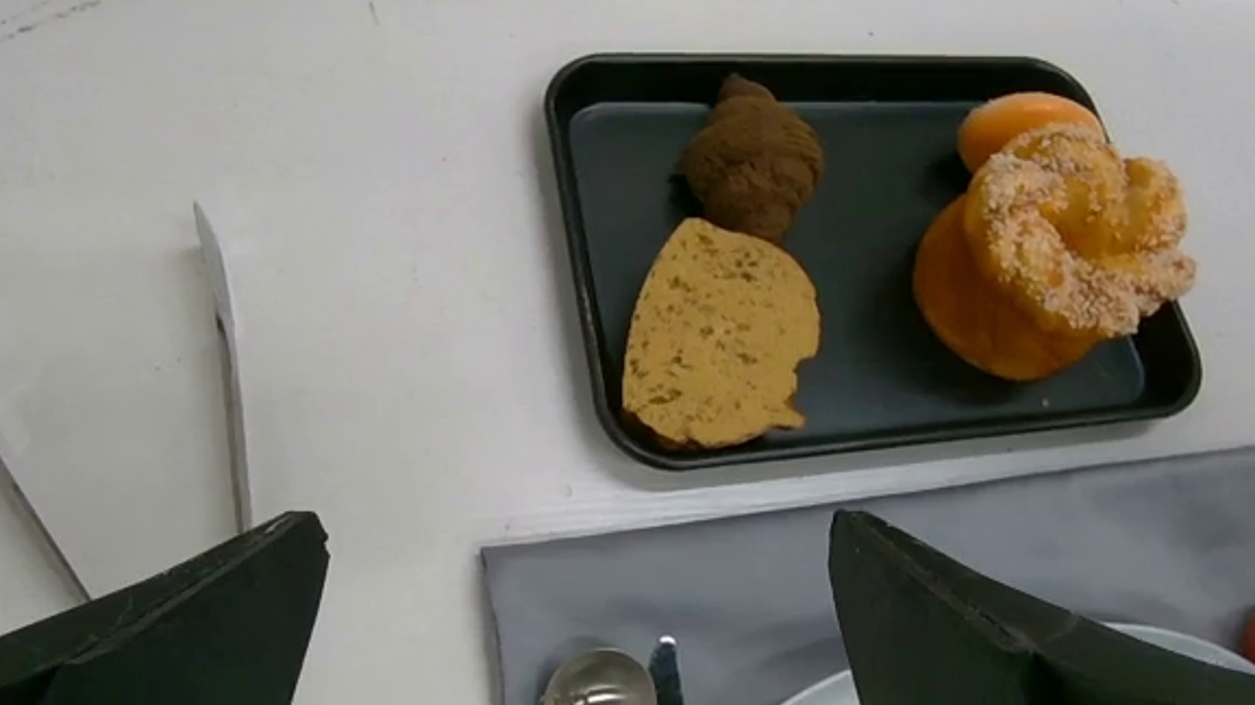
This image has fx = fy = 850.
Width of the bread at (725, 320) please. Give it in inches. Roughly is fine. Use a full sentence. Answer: The bread at (725, 320) measures 3 in across.
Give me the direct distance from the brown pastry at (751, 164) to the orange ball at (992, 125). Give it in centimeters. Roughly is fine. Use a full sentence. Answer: The distance separating the brown pastry at (751, 164) and the orange ball at (992, 125) is roughly 15 cm.
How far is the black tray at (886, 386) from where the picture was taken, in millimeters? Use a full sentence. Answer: Measured from the camera, the black tray at (886, 386) is 444 mm away.
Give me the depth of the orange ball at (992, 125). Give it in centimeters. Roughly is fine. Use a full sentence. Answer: The range from the camera to the orange ball at (992, 125) is 47 cm.
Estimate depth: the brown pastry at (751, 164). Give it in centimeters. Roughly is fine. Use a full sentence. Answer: The z-distance from the camera to the brown pastry at (751, 164) is 43 cm.
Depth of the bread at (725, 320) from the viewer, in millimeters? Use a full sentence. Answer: The bread at (725, 320) sits 407 mm from the camera.
